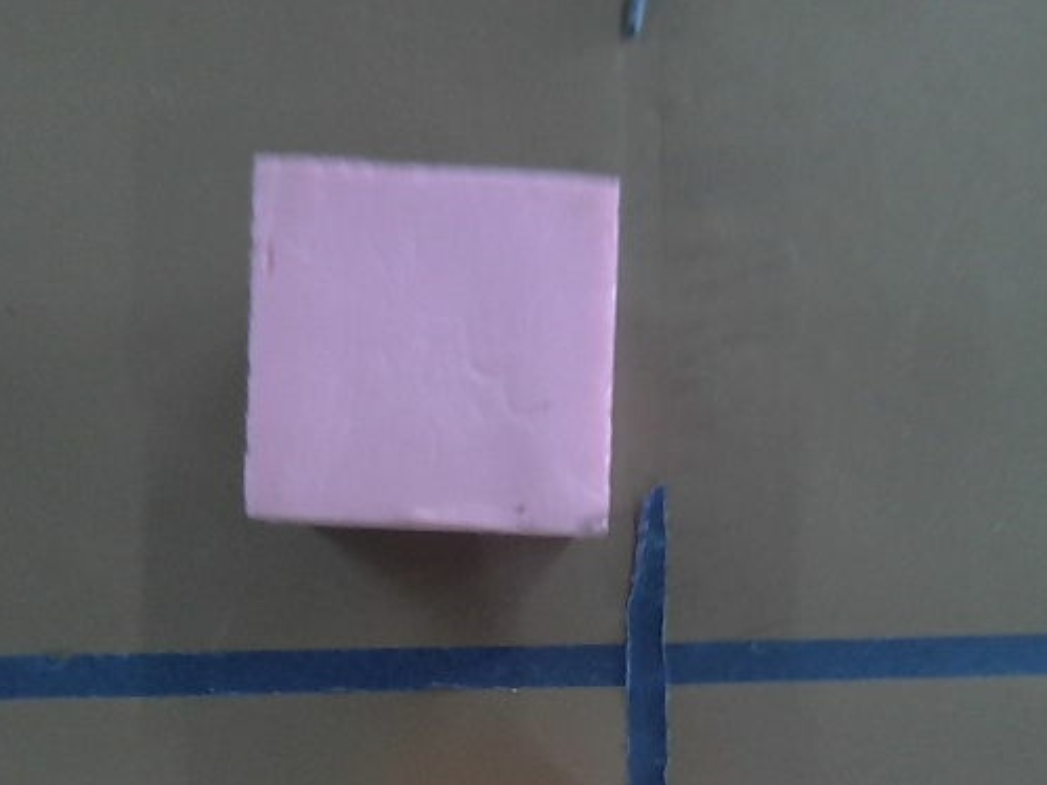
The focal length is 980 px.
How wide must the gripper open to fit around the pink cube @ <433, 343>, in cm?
Approx. 6.2 centimetres.
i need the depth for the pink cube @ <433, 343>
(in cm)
Approx. 16.7 centimetres.
